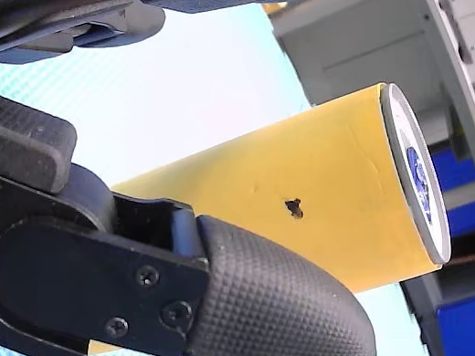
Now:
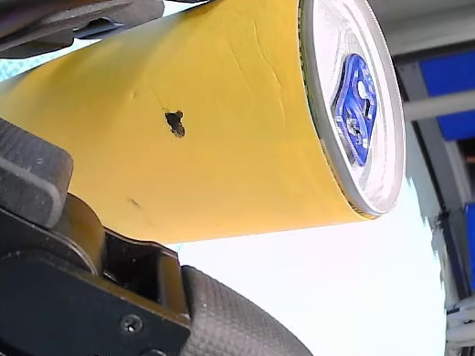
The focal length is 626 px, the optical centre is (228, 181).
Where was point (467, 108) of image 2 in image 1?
hidden
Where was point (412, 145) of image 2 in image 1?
hidden
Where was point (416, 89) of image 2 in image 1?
hidden
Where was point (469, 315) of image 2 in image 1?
out of view
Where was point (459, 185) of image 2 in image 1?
[429, 290]
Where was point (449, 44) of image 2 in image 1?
hidden
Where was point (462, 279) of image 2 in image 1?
out of view
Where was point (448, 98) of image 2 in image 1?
hidden
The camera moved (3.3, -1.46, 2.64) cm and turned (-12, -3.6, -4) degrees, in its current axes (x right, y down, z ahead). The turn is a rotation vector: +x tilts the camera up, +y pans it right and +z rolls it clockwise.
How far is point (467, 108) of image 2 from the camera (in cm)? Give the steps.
Match in image 1: hidden, so can't triangulate
Estimated depth ≈ 178.9 cm
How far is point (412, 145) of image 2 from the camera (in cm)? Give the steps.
Match in image 1: hidden, so can't triangulate
Estimated depth ≈ 297.1 cm
